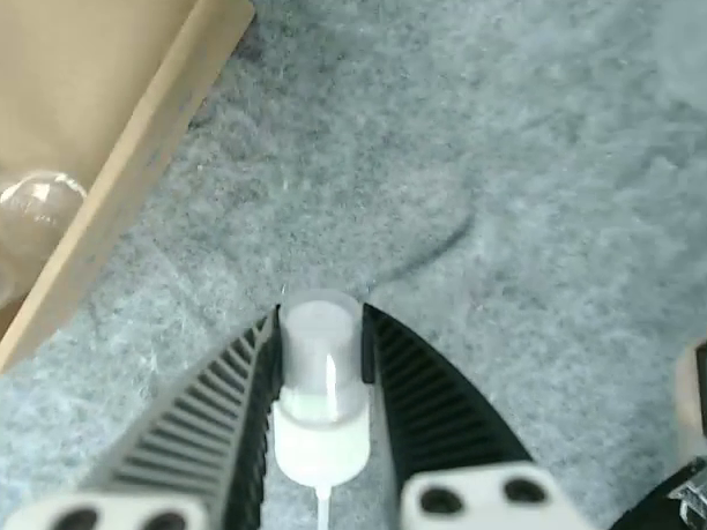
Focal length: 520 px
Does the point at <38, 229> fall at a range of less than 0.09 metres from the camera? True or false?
False.

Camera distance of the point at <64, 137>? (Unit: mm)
206

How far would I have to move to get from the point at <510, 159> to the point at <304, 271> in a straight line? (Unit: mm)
92

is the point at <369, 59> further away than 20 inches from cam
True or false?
False.

